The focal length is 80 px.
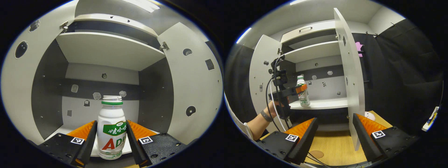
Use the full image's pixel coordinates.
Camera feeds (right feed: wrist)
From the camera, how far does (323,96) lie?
645 millimetres

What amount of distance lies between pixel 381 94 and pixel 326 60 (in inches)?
32.12

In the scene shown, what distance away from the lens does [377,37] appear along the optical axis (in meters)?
0.798

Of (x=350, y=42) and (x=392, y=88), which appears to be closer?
(x=350, y=42)

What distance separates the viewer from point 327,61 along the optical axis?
629 mm

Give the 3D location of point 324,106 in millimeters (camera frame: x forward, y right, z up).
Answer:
(412, -68, -145)

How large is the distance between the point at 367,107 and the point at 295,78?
0.924 meters

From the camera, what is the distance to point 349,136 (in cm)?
44.1

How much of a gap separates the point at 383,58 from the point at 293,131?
1.139 metres

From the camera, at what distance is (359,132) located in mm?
86

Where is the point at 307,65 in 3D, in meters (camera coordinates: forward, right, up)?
(0.638, -0.263, 0.193)

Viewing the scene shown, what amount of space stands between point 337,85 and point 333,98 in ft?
0.418

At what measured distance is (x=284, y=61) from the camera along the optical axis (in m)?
0.459

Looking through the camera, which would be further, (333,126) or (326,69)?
(326,69)

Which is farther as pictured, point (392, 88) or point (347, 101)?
point (392, 88)

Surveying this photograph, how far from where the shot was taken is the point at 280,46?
37.7cm

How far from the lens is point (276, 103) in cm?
19.5

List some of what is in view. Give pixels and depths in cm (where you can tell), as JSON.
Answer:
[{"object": "wooden table", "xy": [336, 144]}, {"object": "power strip", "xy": [431, 119]}, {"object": "round brown coaster", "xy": [316, 154]}, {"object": "small pink-and-white toy", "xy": [369, 114], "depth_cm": 64.7}, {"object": "bottle", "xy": [303, 95], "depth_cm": 38.7}]
